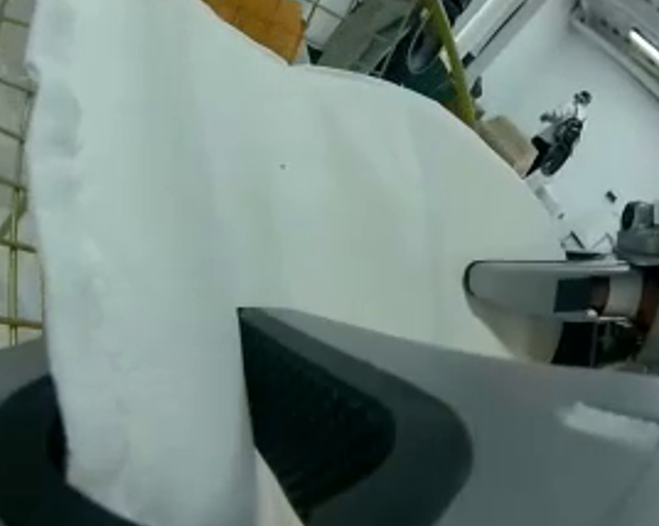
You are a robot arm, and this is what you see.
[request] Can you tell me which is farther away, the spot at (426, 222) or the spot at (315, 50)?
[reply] spot at (315, 50)
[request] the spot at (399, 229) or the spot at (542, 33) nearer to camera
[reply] spot at (399, 229)
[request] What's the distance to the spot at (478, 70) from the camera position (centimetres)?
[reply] 481.7
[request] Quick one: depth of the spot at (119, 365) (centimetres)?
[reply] 7.9
